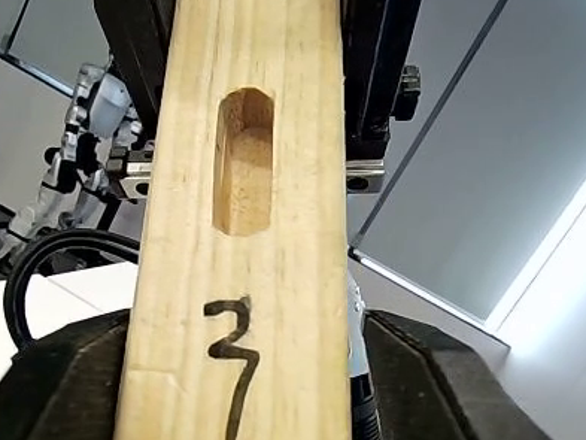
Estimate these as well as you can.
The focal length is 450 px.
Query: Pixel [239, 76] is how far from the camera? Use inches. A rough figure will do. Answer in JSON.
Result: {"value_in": 4}
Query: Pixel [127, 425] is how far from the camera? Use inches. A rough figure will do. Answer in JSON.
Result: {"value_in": 3}
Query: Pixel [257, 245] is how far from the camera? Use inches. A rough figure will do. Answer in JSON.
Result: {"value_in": 3}
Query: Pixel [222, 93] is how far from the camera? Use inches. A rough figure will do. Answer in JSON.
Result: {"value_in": 4}
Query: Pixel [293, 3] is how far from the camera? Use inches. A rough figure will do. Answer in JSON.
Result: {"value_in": 4}
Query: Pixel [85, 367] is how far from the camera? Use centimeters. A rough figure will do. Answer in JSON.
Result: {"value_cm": 7}
